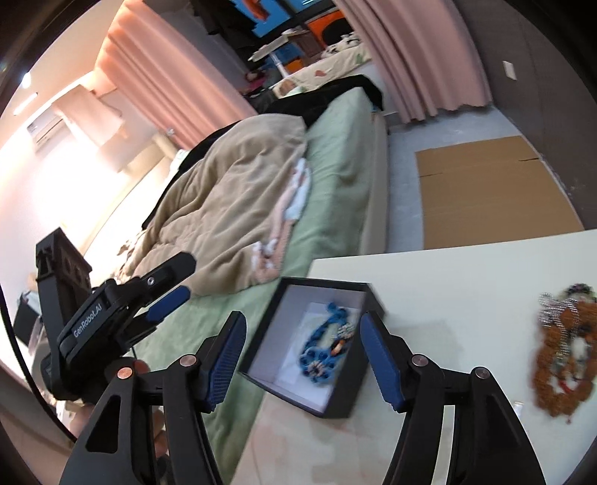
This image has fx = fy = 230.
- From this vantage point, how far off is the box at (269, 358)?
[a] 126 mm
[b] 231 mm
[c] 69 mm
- b
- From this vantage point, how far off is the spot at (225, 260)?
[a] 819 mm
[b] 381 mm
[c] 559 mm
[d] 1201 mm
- b
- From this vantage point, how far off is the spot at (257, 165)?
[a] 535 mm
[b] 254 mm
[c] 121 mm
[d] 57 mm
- a
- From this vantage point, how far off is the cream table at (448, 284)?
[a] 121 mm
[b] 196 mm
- b
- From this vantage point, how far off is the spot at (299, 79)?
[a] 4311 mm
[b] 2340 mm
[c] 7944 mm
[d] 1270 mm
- d
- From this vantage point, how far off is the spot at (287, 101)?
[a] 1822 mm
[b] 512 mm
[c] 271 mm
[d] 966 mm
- d
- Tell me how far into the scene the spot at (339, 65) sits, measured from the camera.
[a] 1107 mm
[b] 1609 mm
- a
